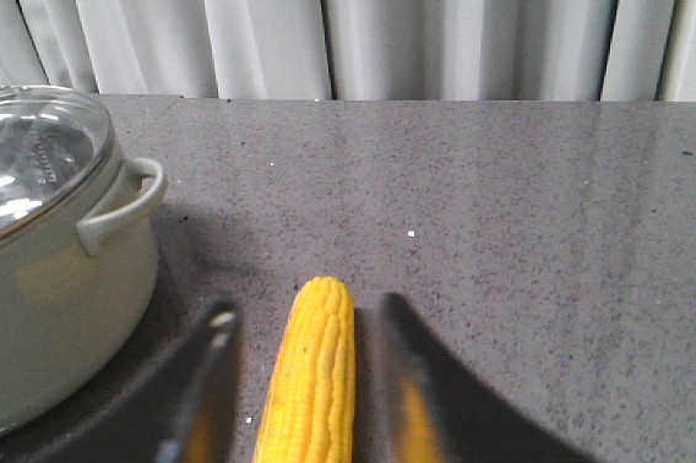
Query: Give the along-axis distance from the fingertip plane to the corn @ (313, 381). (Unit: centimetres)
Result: 16.3cm.
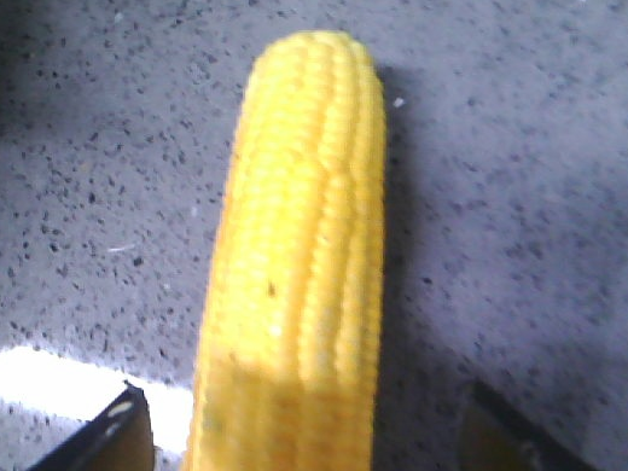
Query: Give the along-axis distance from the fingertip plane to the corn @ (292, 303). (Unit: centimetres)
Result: 3.0cm.
